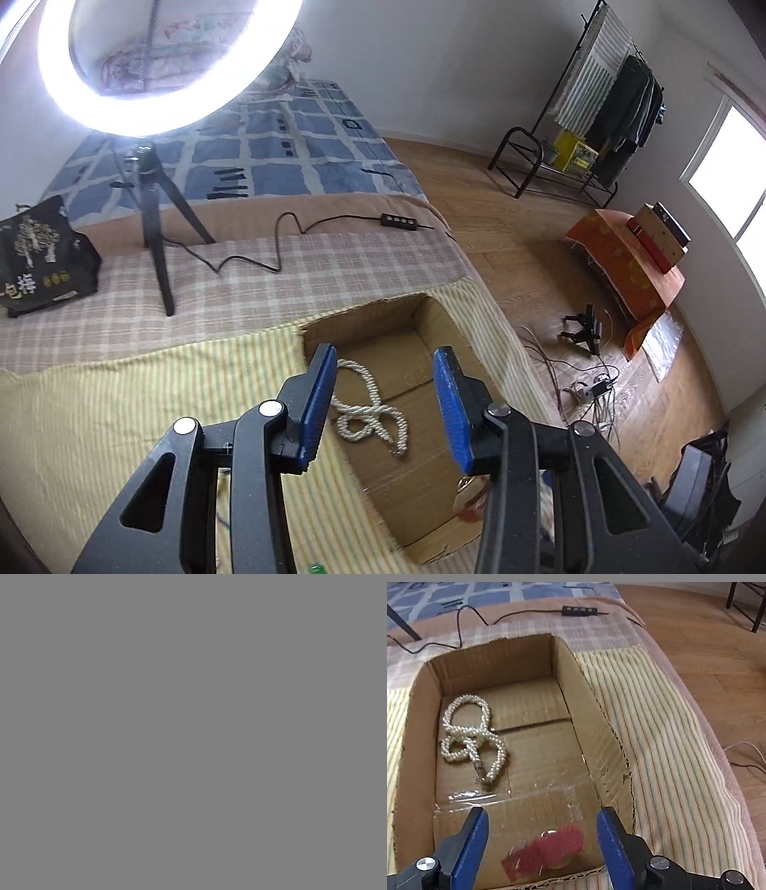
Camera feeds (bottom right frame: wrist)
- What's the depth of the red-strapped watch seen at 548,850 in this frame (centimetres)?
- I'd estimate 15.1 cm.
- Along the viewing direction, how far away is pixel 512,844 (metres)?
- Close to 0.204 m.
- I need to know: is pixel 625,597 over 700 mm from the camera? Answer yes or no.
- Yes.
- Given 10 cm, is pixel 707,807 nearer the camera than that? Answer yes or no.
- No.
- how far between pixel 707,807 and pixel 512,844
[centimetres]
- Roughly 19.0 cm in a straight line.
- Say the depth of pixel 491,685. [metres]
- I'd say 0.324 m.
